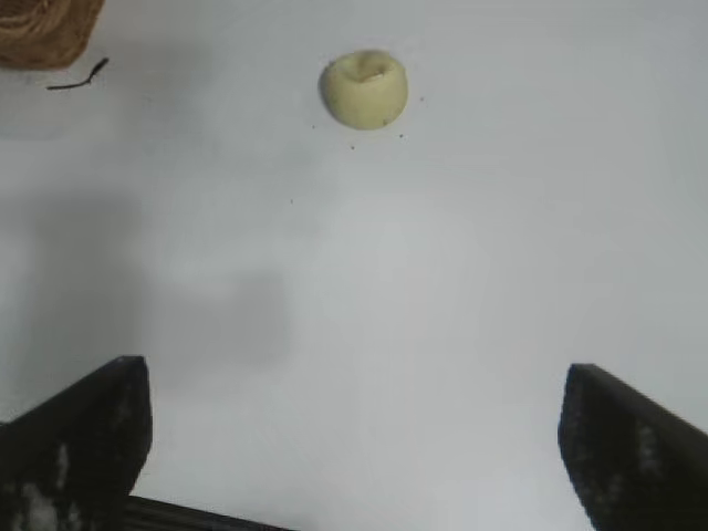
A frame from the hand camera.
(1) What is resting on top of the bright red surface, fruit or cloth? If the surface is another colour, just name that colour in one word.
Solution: White
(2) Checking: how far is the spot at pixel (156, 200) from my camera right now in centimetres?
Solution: The spot at pixel (156, 200) sits about 40.6 cm away.
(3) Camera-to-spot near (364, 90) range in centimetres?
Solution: That's 40.2 cm.
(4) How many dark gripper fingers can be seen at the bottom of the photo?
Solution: Two fingers
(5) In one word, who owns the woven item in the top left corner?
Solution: Unknown
